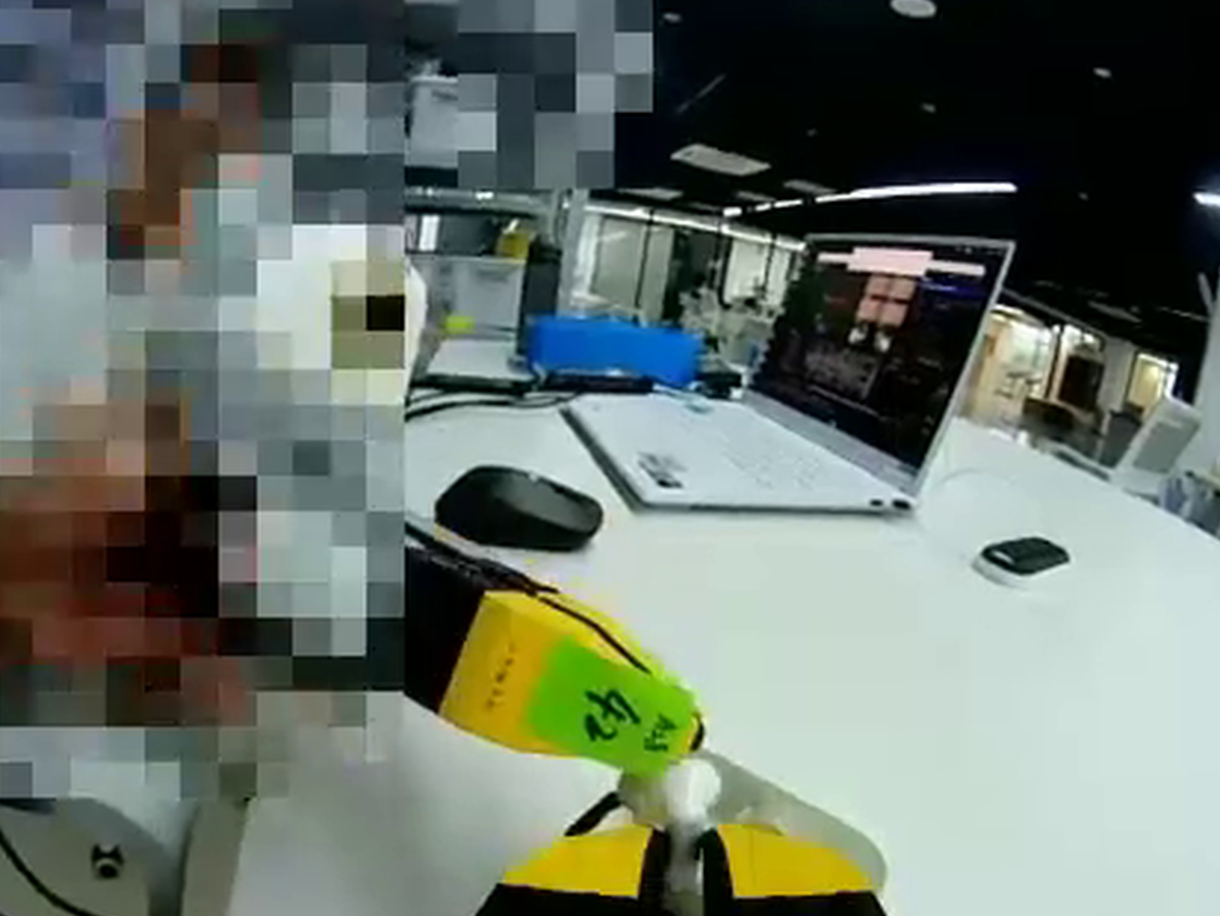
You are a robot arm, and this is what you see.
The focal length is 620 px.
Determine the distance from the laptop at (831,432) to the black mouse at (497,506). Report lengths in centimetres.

About 39 centimetres

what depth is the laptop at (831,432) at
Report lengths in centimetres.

About 62 centimetres

